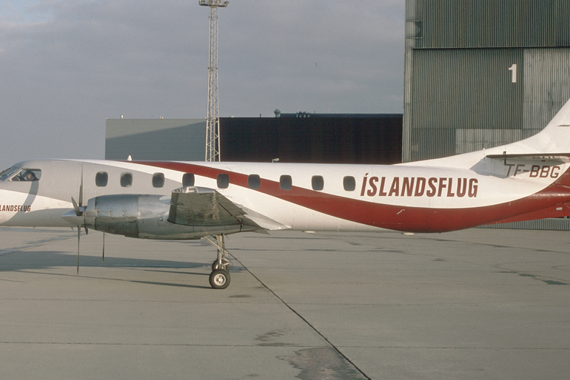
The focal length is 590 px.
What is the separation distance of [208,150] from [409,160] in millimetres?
18452

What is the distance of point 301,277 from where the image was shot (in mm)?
15468

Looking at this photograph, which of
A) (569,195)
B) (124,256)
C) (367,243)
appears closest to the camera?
(569,195)

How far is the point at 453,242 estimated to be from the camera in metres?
31.8

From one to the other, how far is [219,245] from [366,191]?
164 inches

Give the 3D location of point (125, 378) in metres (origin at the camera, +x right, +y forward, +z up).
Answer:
(-1.72, 6.25, -2.03)

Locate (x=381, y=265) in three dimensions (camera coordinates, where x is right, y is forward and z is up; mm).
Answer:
(3051, 18872, -2408)

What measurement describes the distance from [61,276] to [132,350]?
7.85 metres

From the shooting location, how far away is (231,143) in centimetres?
5733

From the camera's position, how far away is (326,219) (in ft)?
50.8

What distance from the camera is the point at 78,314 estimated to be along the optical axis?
9.72m

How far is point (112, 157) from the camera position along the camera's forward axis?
56.1 metres

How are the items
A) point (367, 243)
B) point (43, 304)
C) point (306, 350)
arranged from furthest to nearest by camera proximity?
point (367, 243) → point (43, 304) → point (306, 350)

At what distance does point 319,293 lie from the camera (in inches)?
508

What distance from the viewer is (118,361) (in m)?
6.92

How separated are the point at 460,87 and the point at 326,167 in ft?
103

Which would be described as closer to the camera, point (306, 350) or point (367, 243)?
point (306, 350)

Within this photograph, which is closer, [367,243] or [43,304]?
[43,304]

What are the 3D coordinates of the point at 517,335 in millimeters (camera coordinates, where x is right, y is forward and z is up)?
(3512, 9080, -2201)

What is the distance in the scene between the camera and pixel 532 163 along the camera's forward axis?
16.4 metres

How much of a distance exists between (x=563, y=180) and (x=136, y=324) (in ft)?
41.1

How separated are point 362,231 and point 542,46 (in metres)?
34.0

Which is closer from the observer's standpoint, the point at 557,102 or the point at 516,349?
the point at 516,349
